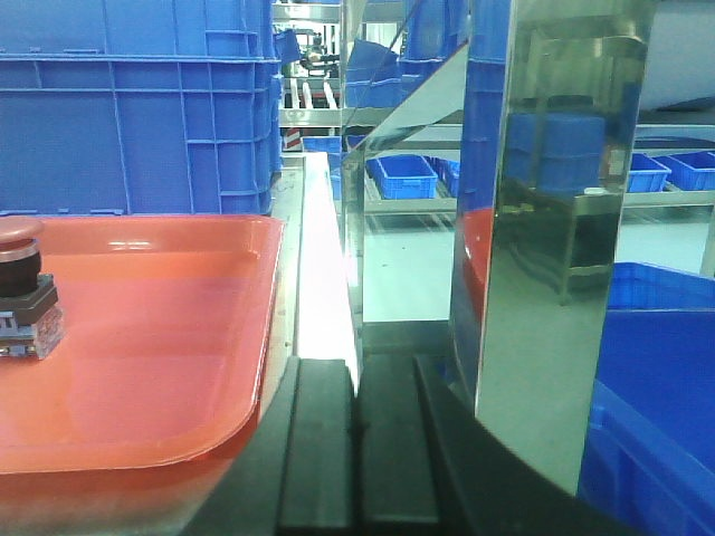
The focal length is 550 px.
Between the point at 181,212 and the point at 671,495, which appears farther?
the point at 181,212

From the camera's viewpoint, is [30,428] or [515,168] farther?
[30,428]

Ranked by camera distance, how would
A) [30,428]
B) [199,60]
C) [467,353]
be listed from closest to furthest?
1. [467,353]
2. [30,428]
3. [199,60]

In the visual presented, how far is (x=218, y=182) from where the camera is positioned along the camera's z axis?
0.559m

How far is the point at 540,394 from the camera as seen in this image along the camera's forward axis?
0.643 feet

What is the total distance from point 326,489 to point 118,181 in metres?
0.542

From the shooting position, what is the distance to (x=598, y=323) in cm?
19.2

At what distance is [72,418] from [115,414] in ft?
0.066

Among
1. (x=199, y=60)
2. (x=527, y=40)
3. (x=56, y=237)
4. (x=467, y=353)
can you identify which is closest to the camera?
(x=527, y=40)

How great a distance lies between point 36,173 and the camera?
544 mm

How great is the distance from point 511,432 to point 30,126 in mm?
523

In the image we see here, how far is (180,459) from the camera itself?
0.213m

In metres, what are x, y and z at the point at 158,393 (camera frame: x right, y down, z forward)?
(-0.103, 0.074, 0.288)

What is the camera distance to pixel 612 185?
0.170 meters

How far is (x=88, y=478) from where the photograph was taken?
230mm

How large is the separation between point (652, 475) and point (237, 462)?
0.282 metres

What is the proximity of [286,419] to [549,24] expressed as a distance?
13.1 cm

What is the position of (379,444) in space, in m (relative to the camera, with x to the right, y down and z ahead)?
(0.003, 0.029, 0.084)

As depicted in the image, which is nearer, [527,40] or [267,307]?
[527,40]

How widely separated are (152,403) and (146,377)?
0.078ft

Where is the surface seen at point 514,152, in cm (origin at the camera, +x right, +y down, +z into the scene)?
(4.7, -2.9, 16.6)

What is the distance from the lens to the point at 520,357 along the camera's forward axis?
0.621 feet

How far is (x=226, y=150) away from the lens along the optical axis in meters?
0.553
